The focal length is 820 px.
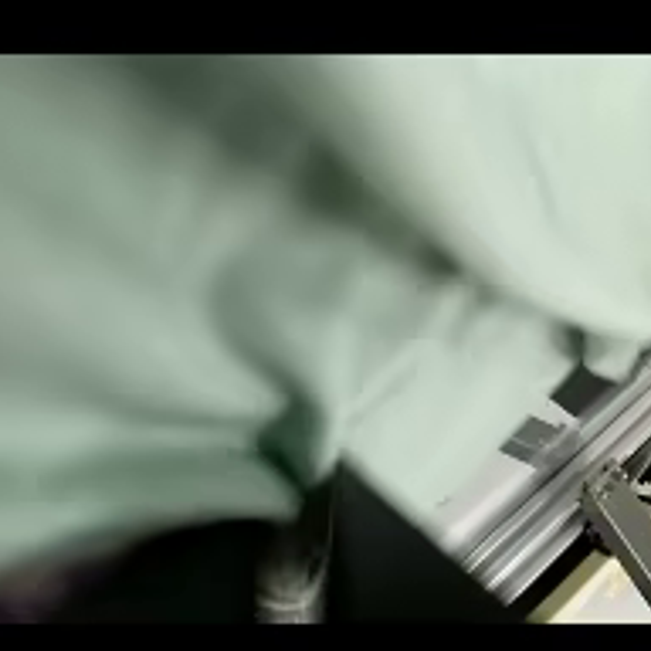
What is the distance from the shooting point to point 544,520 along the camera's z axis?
487 millimetres

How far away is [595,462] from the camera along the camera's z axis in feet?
1.63

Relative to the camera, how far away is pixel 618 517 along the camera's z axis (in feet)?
1.60

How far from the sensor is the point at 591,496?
0.50 m

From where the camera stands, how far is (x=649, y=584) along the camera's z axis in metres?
0.47

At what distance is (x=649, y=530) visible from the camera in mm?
484
